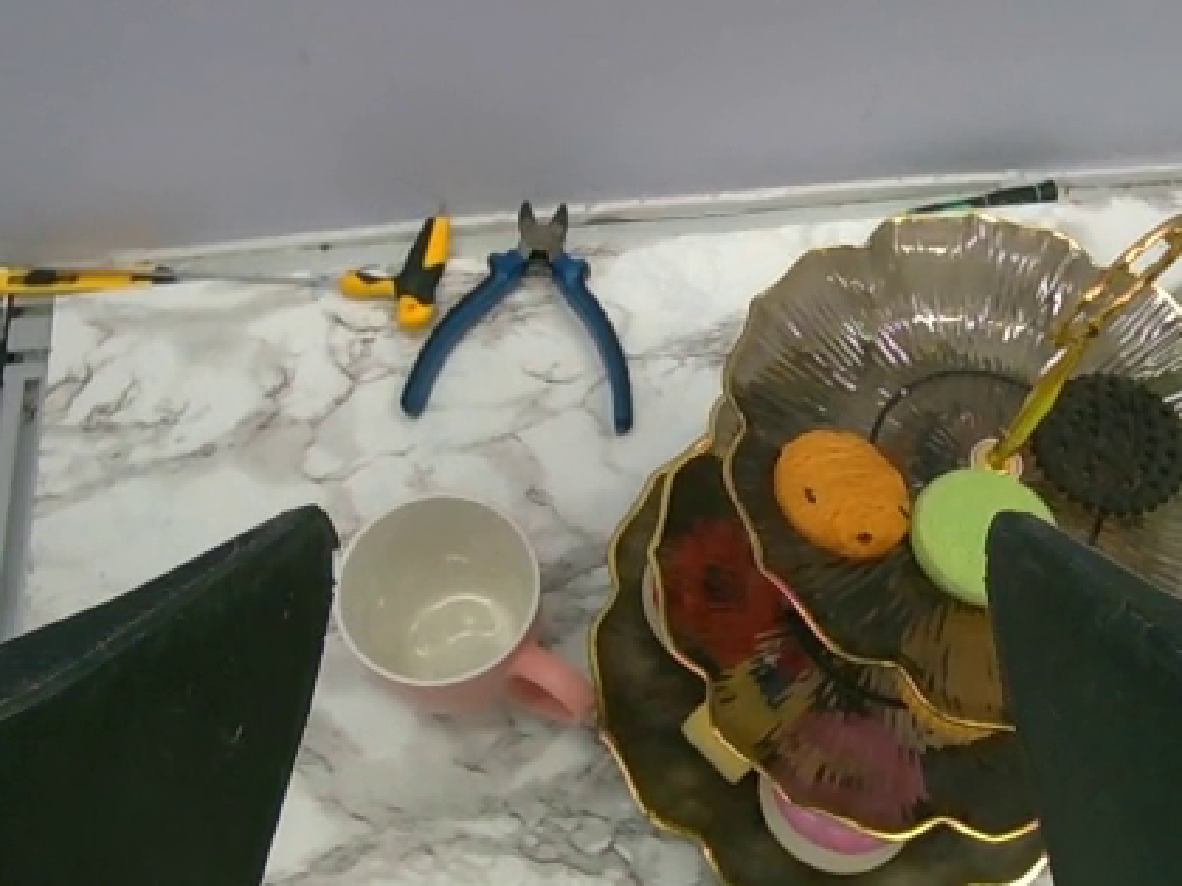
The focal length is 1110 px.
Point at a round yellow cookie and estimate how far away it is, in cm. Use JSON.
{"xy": [845, 496], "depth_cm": 31.8}
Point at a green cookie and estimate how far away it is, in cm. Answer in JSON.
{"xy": [958, 507], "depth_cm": 32.6}
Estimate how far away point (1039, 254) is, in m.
0.366
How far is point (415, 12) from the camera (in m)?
0.528
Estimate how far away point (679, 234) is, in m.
0.663
